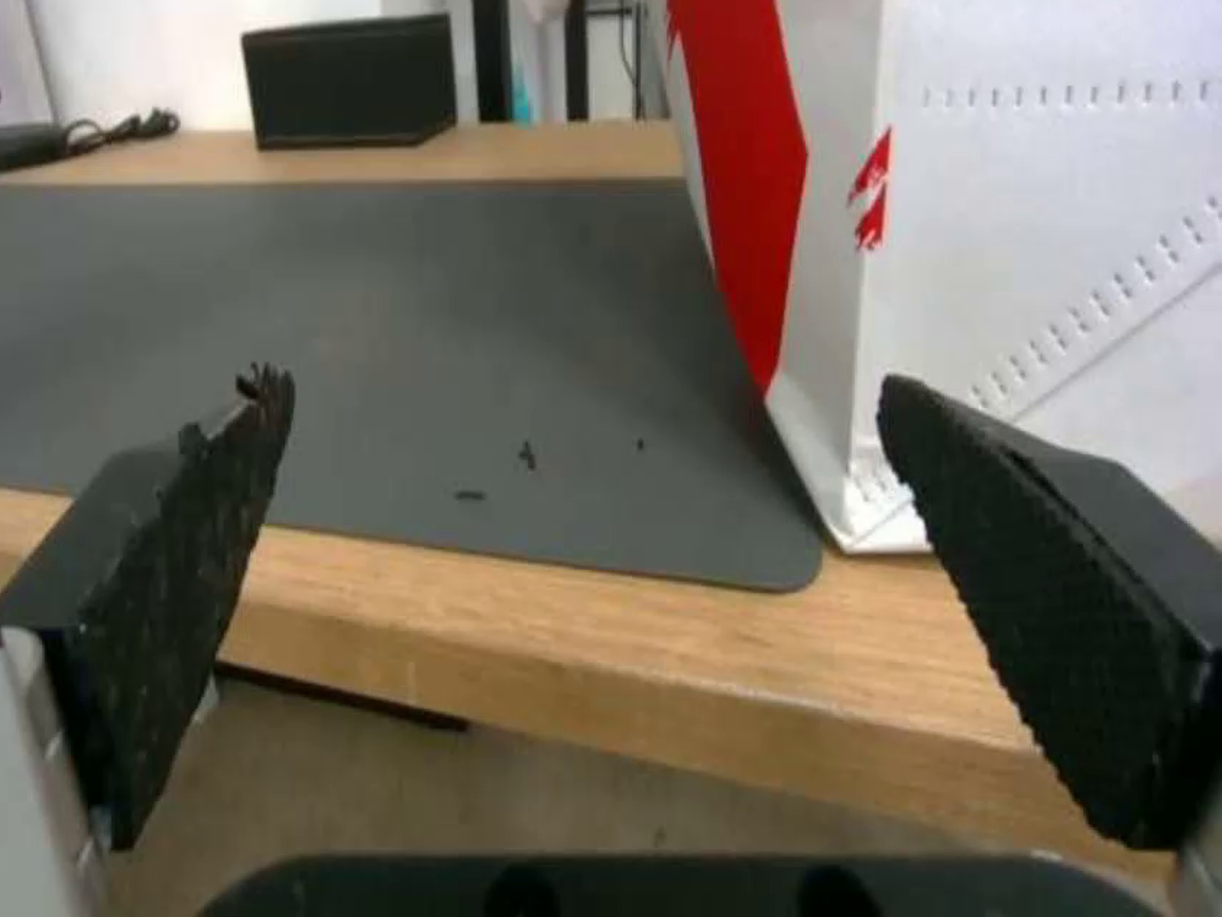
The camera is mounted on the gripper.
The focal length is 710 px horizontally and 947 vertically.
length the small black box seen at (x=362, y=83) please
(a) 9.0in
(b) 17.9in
a
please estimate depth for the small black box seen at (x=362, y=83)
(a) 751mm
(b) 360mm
a
